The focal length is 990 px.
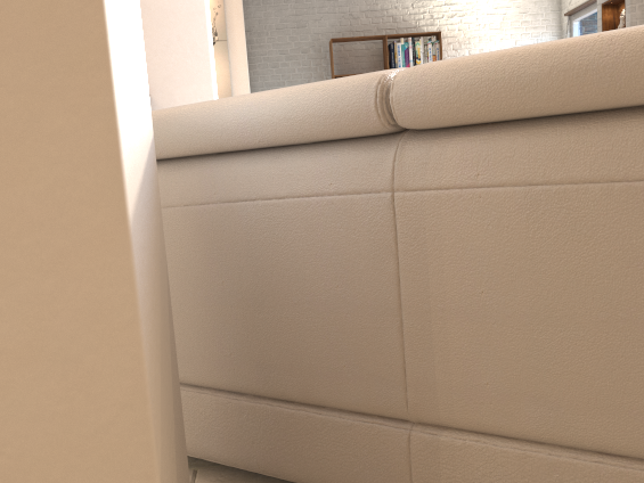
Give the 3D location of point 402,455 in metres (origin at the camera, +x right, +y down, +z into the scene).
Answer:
(0.13, 0.34, 1.54)

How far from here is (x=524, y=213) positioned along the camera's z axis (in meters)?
1.34

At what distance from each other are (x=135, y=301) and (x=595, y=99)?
0.65 m

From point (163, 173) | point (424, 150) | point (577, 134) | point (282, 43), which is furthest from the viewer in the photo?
point (282, 43)

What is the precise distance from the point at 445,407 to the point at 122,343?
0.49m

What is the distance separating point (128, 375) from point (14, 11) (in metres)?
0.49

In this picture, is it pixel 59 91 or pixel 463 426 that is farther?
pixel 463 426

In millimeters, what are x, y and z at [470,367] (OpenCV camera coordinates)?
(216, 184, 1433)

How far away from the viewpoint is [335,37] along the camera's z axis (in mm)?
12531

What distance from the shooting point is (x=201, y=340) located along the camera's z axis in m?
1.91

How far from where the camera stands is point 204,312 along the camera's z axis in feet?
6.20

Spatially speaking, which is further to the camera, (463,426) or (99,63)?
(463,426)

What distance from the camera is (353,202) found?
5.15 feet

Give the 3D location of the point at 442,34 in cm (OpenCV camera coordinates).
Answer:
(149, -251, 1261)

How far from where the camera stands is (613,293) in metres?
1.25

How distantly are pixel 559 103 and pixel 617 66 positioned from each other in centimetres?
10

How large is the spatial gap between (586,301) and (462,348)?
0.73 feet

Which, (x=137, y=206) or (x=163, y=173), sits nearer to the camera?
(x=137, y=206)

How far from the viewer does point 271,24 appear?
12.5 metres

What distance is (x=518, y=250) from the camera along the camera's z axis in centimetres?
135

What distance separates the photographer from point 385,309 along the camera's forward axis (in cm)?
154

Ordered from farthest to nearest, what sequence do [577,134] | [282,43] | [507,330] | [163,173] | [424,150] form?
[282,43] > [163,173] > [424,150] > [507,330] > [577,134]

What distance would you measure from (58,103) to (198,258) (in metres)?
0.60
